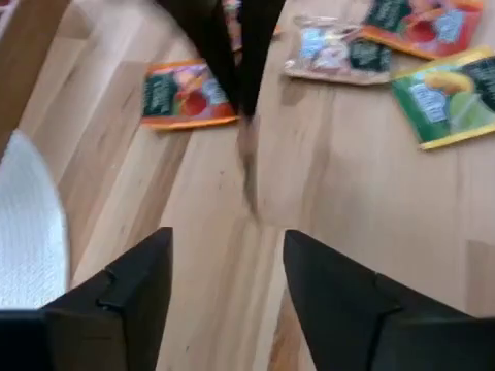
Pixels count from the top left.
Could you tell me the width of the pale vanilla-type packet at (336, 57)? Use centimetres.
7.2 cm.
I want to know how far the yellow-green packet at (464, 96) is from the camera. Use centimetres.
22.1 cm.
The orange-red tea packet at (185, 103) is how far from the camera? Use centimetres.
25.7 cm.
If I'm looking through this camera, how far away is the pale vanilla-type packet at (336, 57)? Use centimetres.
25.1 cm.
